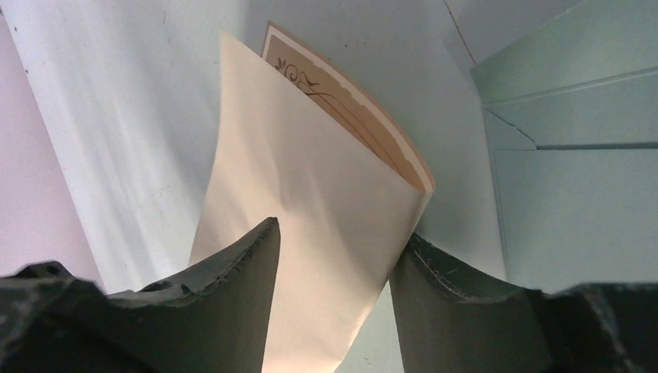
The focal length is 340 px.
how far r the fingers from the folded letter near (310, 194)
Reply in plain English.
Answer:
The Euclidean distance from the gripper fingertips to the folded letter near (310, 194) is 17 millimetres.
